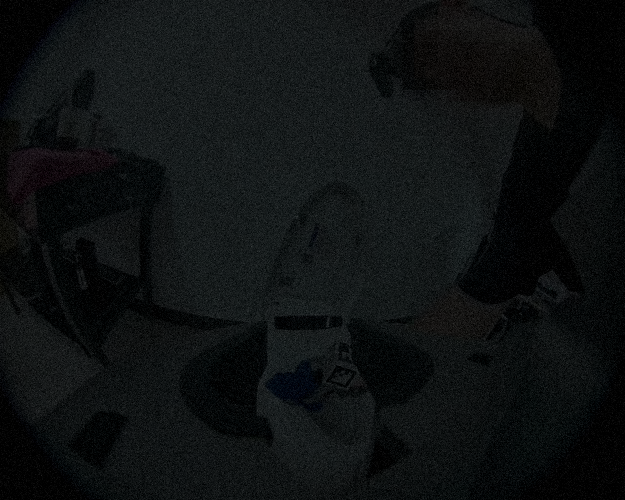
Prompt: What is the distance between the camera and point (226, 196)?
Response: 0.516 m

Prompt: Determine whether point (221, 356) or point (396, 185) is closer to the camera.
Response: point (221, 356)

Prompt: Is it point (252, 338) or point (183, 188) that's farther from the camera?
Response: point (183, 188)

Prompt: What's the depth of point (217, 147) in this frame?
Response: 0.445 m

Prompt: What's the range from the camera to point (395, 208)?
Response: 0.698 m

